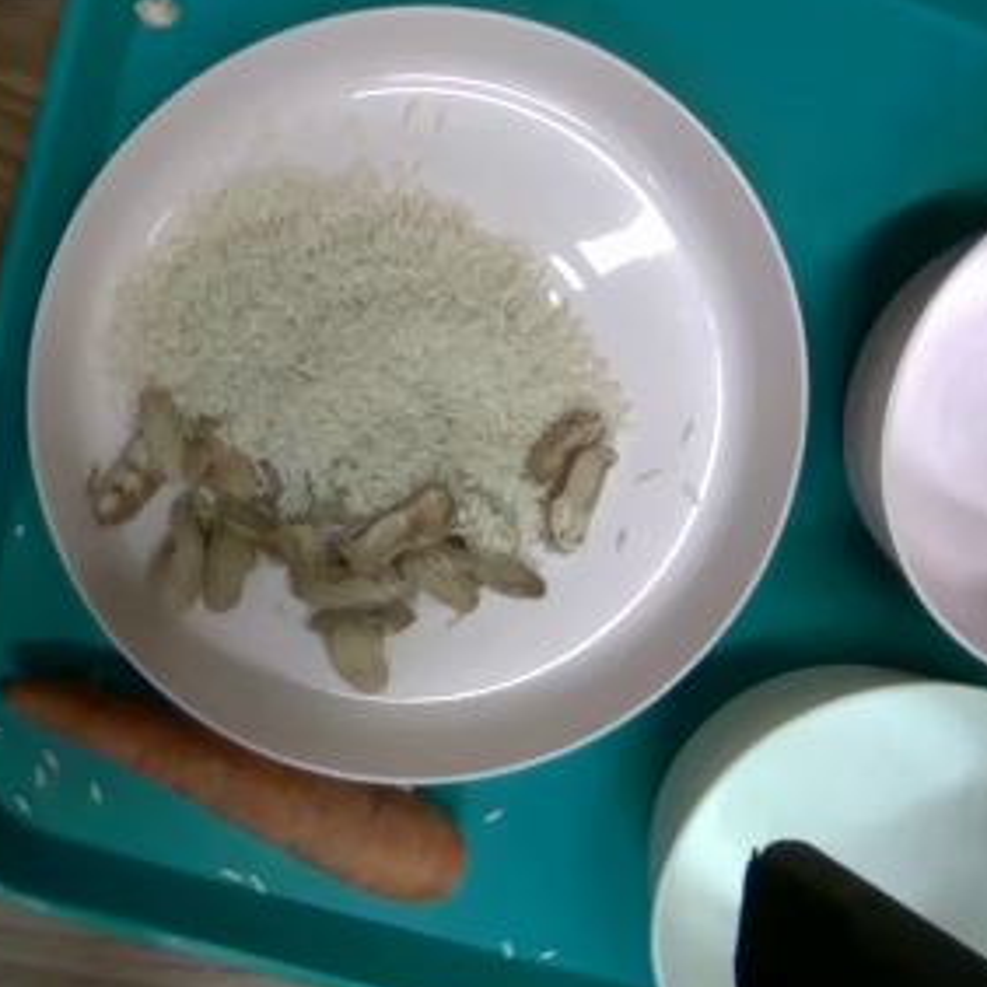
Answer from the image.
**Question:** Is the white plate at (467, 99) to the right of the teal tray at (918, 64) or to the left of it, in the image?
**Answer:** left

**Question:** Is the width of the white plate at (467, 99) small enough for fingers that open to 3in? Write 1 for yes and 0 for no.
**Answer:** 0

